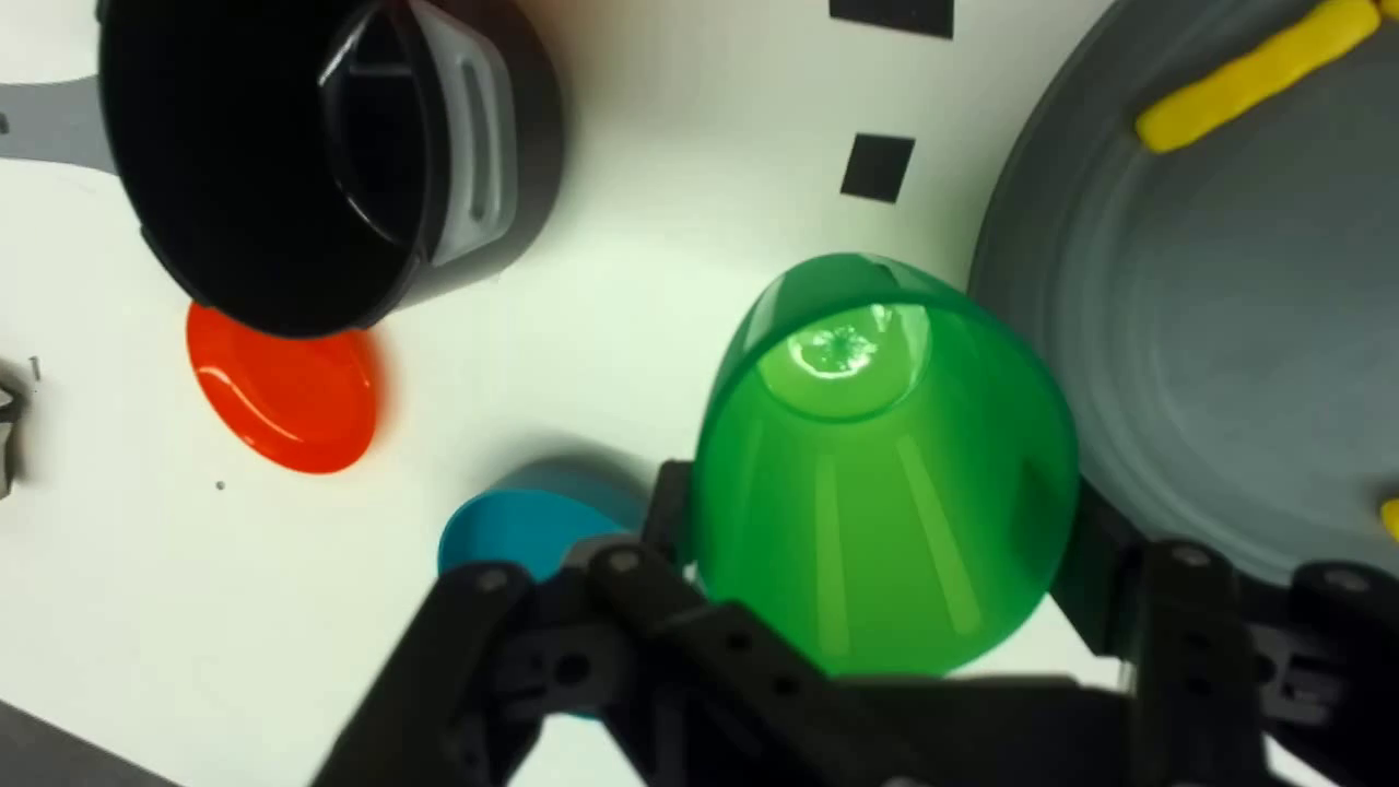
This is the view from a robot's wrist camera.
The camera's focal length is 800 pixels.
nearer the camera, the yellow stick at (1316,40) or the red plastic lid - The yellow stick
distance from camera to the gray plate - 0.23 meters
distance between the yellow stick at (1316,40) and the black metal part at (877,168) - 0.11 meters
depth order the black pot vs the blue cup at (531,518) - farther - The blue cup
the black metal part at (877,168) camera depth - 0.25 meters
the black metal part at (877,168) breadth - 0.02 meters
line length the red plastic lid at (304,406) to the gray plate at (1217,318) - 0.35 meters
